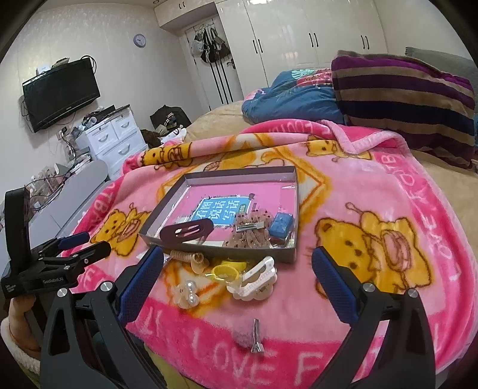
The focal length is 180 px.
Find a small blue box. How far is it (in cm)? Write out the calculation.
Location: (283, 222)
Edges: (272, 221), (290, 229)
Size in pixels = √((290 - 272)² + (229 - 221)²) = 20 px
Real size ≈ 3.2 cm
Distance from the camera = focal length × real size / size in pixels = 180 × 3.2 / 20 = 28.8 cm
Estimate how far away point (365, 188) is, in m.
0.33
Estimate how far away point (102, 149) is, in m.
1.14
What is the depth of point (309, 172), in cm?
43.0
